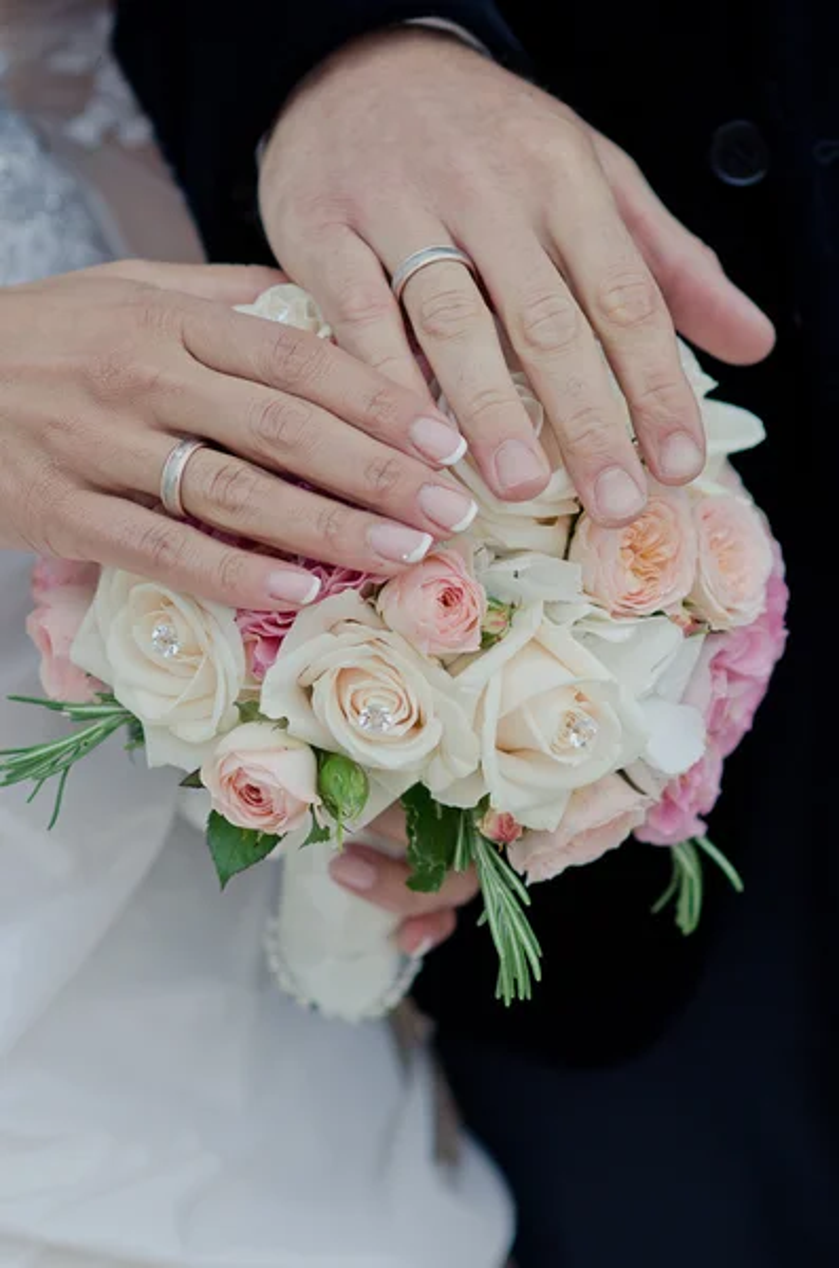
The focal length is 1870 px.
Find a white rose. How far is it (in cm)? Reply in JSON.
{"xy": [546, 721], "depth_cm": 49.0}
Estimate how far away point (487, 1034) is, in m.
0.733
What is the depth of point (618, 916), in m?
0.706
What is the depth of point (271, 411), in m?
0.511
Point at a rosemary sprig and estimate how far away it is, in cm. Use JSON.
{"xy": [504, 914], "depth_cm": 51.8}
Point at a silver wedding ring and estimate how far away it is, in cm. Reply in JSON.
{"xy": [425, 263], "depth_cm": 54.0}
